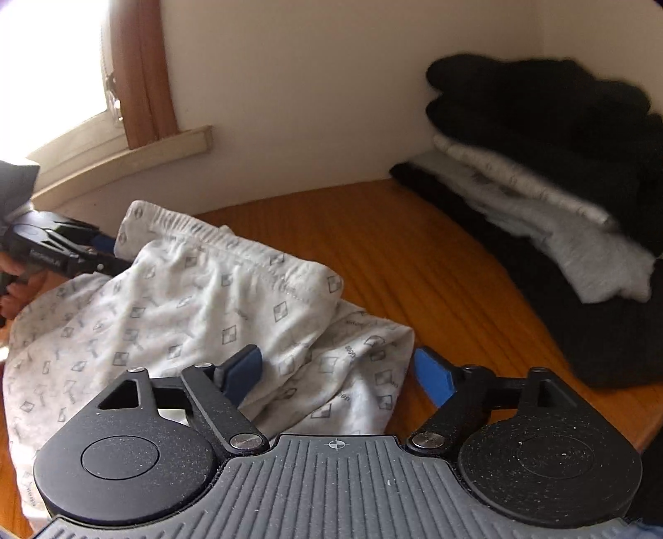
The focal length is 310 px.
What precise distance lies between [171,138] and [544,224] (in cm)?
39.4

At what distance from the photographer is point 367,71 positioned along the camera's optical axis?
0.325 m

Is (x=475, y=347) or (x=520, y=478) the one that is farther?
(x=475, y=347)

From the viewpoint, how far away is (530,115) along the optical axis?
0.737 feet

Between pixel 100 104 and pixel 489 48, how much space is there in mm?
578

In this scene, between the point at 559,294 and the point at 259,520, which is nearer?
the point at 259,520

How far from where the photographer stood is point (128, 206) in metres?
0.328

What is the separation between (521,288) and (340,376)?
0.490ft

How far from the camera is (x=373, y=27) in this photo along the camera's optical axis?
0.292 metres

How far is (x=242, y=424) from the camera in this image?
0.065m

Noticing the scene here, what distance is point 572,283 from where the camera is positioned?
0.170 m

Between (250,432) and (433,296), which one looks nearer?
(250,432)

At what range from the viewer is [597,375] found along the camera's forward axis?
134 mm

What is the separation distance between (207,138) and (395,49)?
10.18 inches

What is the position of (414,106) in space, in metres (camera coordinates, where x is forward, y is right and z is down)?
(0.366, 0.099, -0.229)

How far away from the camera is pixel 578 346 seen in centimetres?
15.1

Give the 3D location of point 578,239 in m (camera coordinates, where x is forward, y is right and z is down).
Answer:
(0.186, 0.181, -0.029)

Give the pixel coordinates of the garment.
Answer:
(186,290)
